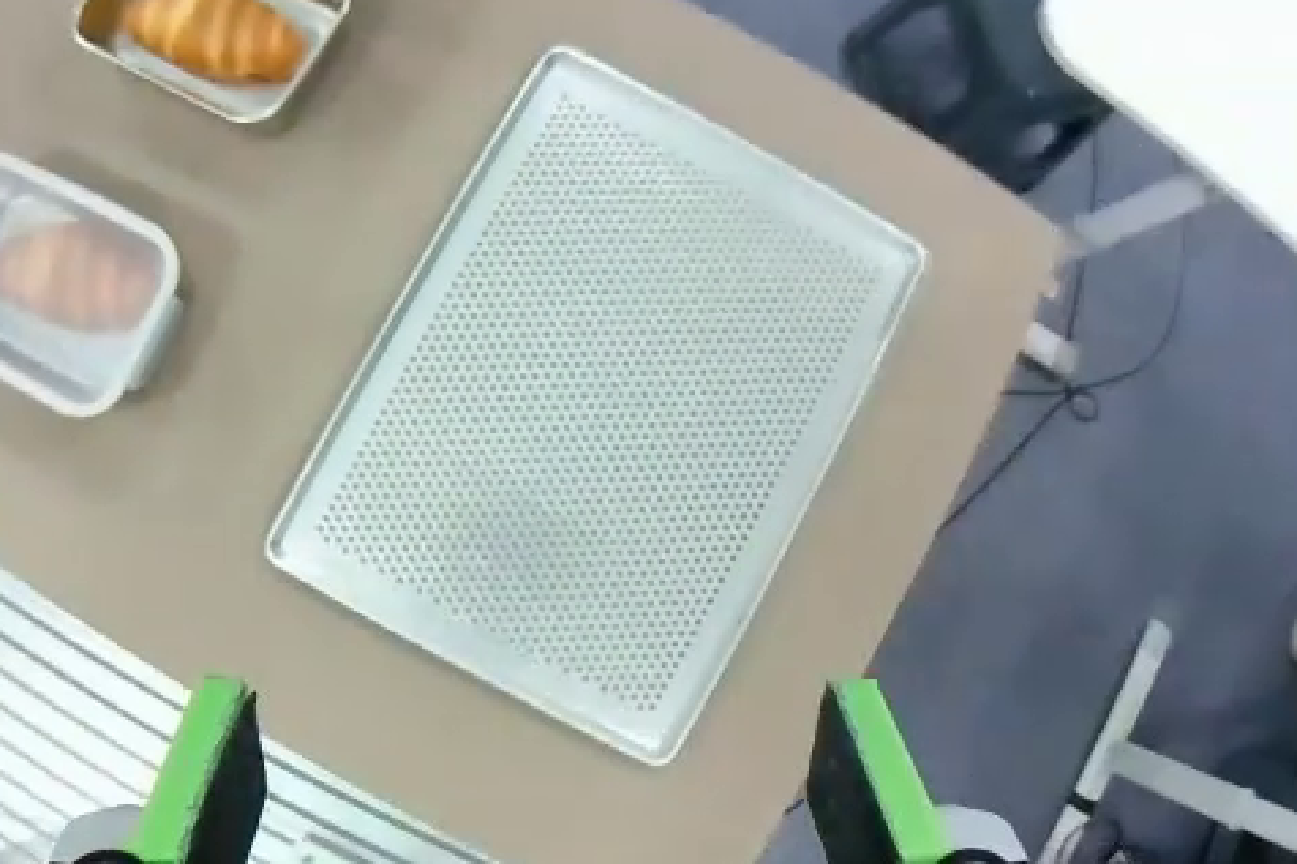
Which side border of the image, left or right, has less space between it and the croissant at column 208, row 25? left
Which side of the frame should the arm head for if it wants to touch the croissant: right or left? left
